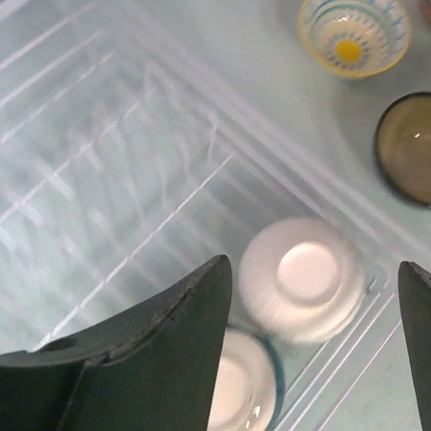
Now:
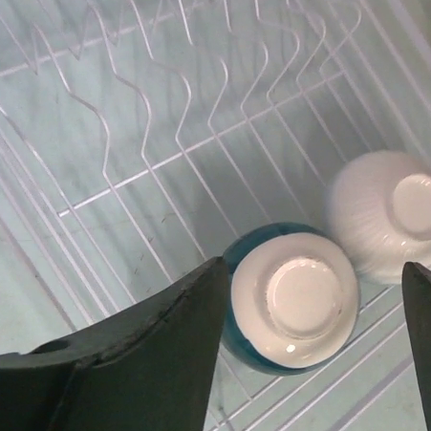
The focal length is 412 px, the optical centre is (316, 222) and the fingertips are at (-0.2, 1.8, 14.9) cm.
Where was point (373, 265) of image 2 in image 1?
[287, 335]
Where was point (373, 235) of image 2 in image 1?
[273, 313]
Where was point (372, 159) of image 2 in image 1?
[263, 237]
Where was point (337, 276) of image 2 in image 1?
[244, 367]
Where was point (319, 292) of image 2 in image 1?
[228, 387]
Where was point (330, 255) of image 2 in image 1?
[233, 348]
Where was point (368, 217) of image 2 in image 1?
[264, 298]
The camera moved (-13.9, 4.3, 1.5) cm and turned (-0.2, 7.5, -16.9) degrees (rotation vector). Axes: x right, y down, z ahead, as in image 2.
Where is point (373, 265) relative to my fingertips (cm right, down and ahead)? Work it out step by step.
In image 1: (287, 335)
Lens distortion: small
Without the rotation = (287, 335) rotated by (0.2, -7.5, 16.9) degrees = (200, 314)
Shift in x = 200 − 373 = -173 px
Pixels from centre = 200 − 316 = -116 px
Depth = (focal length × move right − pixels from centre × move ahead) / shift = (412 × (-13.9) − (-116) × 1.5) / (-173) = (-5726.8 − (-174)) / (-173) = -5552.8 / (-173) = 32.1 cm
Right of the camera = (x − centre x) × depth / focal length = (373 − 316) × 32.1 / 412 = 4.4 cm
Down from the camera = (y − centre y) × depth / focal length = (265 − 222) × 32.1 / 412 = 3.4 cm
Offset = (right, down, depth) − fingertips = (4.4, 3.4, 32.1) − (-0.2, 1.8, 14.9) = (4.6, 1.6, 17.2) cm
Would the fingertips close on that exact spot? no
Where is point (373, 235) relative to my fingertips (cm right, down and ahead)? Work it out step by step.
In image 1: (273, 313)
Lens distortion: small
Without the rotation = (273, 313) rotated by (0.2, -7.5, 16.9) degrees = (193, 289)
Shift in x = 193 − 373 = -180 px
Pixels from centre = 193 − 316 = -123 px
Depth = (focal length × move right − pixels from centre × move ahead) / shift = (412 × (-13.9) − (-123) × 1.5) / (-180) = (-5726.8 − (-184.5)) / (-180) = -5542.3 / (-180) = 30.8 cm
Right of the camera = (x − centre x) × depth / focal length = (373 − 316) × 30.8 / 412 = 4.3 cm
Down from the camera = (y − centre y) × depth / focal length = (235 − 222) × 30.8 / 412 = 1.0 cm
Offset = (right, down, depth) − fingertips = (4.3, 1.0, 30.8) − (-0.2, 1.8, 14.9) = (4.5, -0.8, 15.9) cm
Would the fingertips close on that exact spot? no
